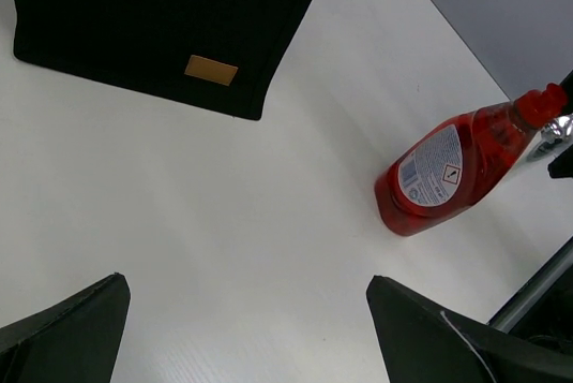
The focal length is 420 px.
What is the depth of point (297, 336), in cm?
39.4
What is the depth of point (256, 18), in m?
0.384
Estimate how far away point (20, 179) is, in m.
0.360
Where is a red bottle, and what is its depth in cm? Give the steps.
Location: (464, 157)
Edges: (445, 122), (496, 183)
Size in pixels = √((496 − 445)² + (183 − 122)²) = 80 px
Physical size ≈ 7.6 cm
Distance = focal length × physical size ÷ size in pixels = 420 × 7.6 ÷ 80 = 39.9 cm
